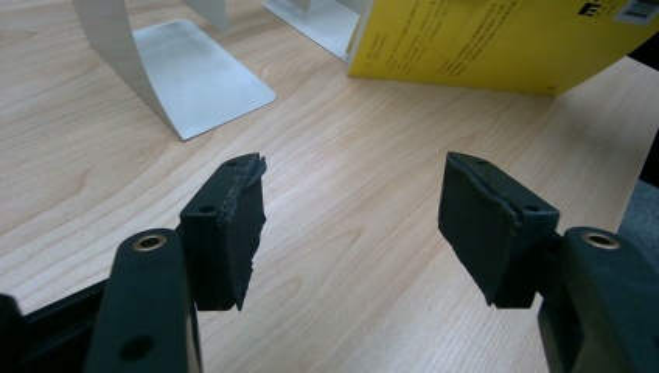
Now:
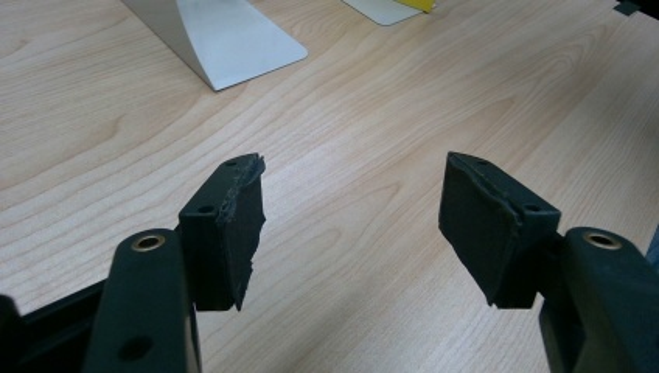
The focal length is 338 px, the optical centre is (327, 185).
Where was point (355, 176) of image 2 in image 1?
[317, 223]
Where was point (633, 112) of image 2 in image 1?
[586, 144]
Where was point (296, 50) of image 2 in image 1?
[264, 93]
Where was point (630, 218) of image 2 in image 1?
hidden
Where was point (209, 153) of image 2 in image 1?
[174, 205]
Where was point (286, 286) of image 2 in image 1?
[246, 340]
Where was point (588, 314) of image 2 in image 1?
on the gripper
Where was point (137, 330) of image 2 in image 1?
on the gripper
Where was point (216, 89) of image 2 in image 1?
[185, 138]
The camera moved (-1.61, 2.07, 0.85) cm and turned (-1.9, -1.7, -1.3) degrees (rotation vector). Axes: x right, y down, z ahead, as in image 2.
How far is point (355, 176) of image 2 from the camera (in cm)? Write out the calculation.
In image 1: (317, 223)
Lens distortion: small
With the camera's turn undone = (317, 223) rotated by (1.9, 1.7, 1.3) degrees = (326, 212)
Disparity in y = 212 - 176 = 36 px
Pixels from centre = 212 - 185 = 27 px
Depth = (focal length * move down - pixels from centre * move ahead) / disparity = (338 * 2.07 - 27 * 0.85) / 36 = (699.66 - 22.95) / 36 = 676.71 / 36 = 18.8 cm
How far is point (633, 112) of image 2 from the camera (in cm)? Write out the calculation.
In image 1: (586, 144)
Lens distortion: small
With the camera's turn undone = (586, 144) rotated by (1.9, 1.7, 1.3) degrees = (605, 138)
Disparity in x = 605 - 633 = -28 px
Pixels from centre = 605 - 327 = 278 px
Depth = (focal length * move right - pixels from centre * move ahead) / disparity = (338 * (-1.61) - 278 * 0.85) / (-28) = (-544.18 - 236.3) / (-28) = -780.48 / (-28) = 27.9 cm
